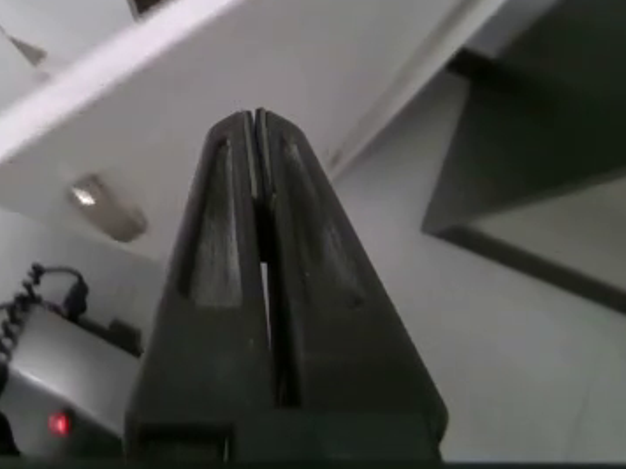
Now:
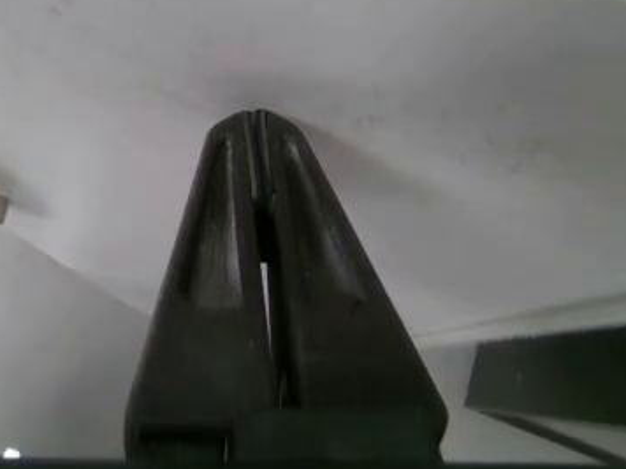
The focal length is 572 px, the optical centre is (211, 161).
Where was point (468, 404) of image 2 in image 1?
[424, 227]
